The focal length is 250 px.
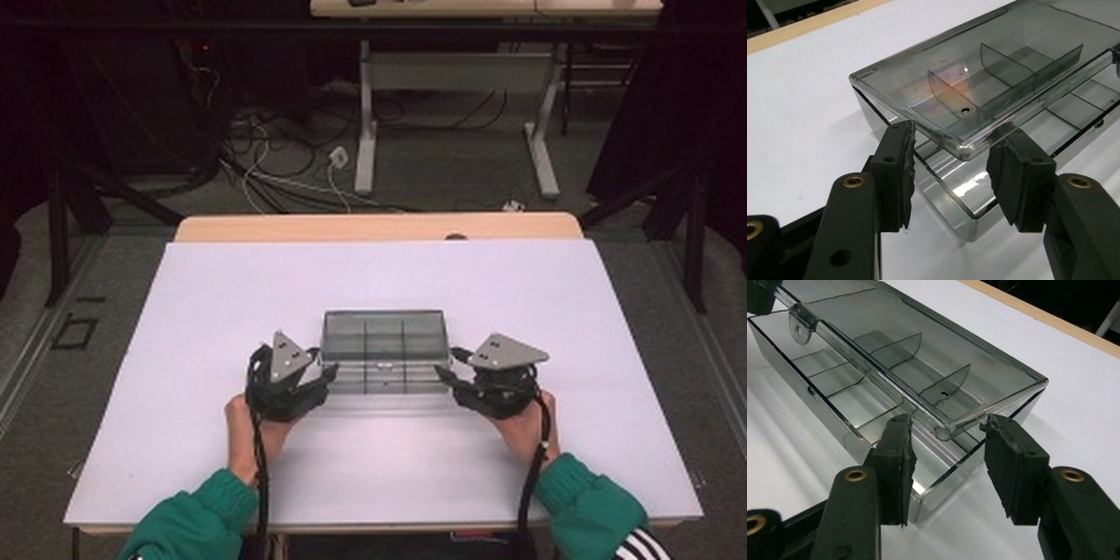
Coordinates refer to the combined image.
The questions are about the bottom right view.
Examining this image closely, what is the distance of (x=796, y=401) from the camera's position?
192 millimetres

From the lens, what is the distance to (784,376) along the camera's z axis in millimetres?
181

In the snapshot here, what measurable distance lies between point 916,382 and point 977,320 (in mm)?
158

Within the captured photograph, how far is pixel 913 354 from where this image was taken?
244 mm

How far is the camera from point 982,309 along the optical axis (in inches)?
13.91

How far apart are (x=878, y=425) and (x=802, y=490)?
0.059 m

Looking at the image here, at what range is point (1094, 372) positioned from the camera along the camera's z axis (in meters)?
0.284

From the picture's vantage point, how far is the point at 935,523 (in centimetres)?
14.7

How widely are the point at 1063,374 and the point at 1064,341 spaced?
0.258 ft

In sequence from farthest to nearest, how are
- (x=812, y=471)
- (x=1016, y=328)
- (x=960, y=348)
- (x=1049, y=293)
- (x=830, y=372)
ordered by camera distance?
(x=1049, y=293) > (x=1016, y=328) > (x=960, y=348) > (x=830, y=372) > (x=812, y=471)

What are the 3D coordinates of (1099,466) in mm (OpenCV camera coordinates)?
(127, 35, 195)

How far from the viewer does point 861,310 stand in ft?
0.780

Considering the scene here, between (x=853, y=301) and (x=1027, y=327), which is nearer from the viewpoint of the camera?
(x=853, y=301)

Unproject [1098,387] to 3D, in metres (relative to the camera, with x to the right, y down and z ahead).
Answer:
(0.171, -0.033, 0.265)

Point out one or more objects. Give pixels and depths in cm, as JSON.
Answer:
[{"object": "lid", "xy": [915, 333], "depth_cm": 24.2}]

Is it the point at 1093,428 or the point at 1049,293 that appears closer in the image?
the point at 1093,428

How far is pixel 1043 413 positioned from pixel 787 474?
0.671 ft

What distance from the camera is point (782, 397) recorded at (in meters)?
0.193
